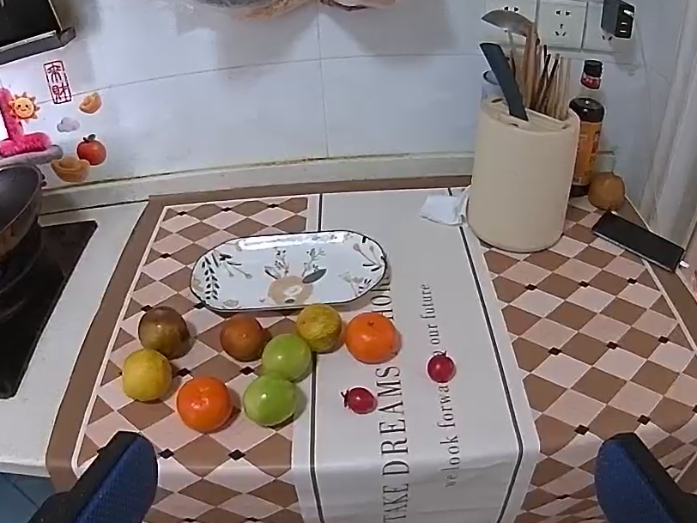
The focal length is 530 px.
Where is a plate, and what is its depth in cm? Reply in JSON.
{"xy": [291, 272], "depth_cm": 75.5}
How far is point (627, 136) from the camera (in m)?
0.909
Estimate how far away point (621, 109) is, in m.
0.870
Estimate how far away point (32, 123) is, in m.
0.801
